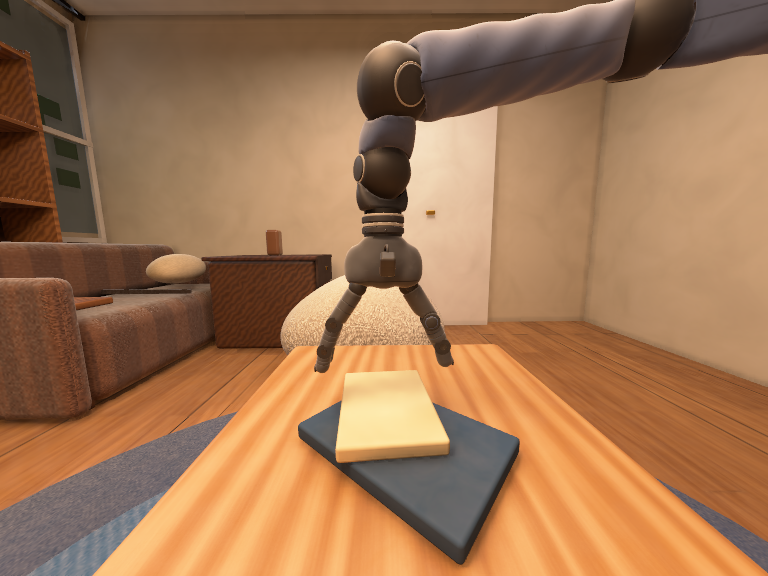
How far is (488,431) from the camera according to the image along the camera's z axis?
1.247 feet

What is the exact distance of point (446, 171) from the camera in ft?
7.81

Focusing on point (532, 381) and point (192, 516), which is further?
point (532, 381)

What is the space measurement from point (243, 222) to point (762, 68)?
3521 mm

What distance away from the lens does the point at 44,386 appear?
1.14 m

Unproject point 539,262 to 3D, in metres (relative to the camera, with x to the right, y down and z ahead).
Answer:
(1.496, -0.245, 2.619)

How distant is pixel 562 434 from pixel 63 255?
2.58 meters

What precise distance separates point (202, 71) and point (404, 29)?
1.78 m

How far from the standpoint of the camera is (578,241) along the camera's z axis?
2.59 m

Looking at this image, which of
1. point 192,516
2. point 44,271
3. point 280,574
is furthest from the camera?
point 44,271

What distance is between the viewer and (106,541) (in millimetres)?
680

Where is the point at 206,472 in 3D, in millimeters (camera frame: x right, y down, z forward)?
(-224, 233, 344)

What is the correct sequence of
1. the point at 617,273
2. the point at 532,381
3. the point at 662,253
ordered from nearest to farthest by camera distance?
the point at 532,381 < the point at 662,253 < the point at 617,273

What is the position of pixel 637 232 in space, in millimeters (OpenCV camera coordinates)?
(1977, -433, 2123)

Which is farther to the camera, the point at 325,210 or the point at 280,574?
the point at 325,210

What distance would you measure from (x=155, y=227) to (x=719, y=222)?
4.24m

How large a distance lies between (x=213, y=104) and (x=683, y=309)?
395.7 cm

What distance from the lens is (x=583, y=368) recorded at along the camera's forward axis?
164.7cm

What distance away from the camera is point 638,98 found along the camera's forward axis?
2.10 m

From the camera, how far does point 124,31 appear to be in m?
2.32

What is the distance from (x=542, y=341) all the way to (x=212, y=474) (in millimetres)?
2307

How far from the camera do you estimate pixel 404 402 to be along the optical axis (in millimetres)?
414

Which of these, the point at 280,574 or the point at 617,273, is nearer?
the point at 280,574
